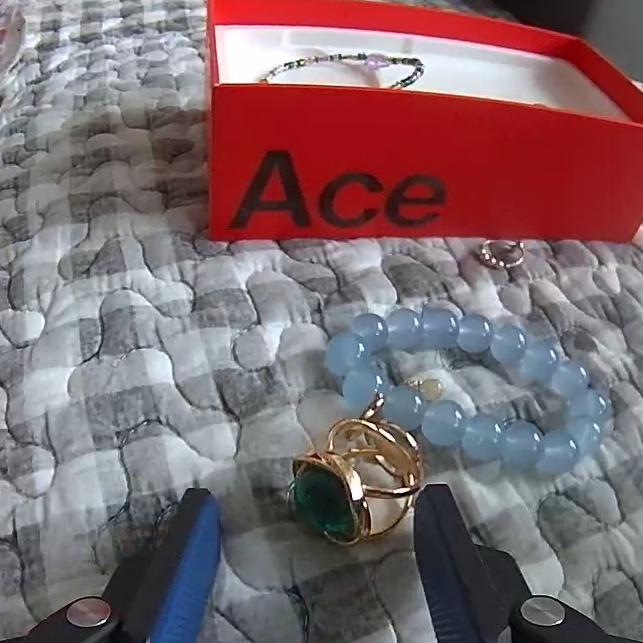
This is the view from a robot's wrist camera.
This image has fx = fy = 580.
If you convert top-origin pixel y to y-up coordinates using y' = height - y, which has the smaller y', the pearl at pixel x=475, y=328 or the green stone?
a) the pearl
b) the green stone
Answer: b)
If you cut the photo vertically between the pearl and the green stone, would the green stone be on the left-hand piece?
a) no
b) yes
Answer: b)
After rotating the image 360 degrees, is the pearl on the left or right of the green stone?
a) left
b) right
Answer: b)
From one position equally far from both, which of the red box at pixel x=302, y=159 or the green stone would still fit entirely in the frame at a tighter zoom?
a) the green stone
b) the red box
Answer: a)
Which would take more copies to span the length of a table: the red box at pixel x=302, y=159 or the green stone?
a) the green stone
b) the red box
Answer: a)
